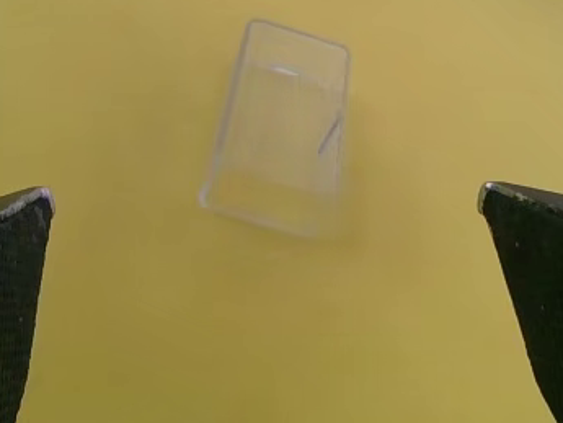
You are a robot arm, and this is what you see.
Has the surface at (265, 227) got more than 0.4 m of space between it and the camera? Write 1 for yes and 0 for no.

0

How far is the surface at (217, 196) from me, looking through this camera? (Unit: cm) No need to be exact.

18 cm

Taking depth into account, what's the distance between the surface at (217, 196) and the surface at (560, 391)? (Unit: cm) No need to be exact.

11 cm

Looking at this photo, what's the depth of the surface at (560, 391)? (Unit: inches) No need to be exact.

3 in

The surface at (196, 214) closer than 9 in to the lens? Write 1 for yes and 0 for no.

1

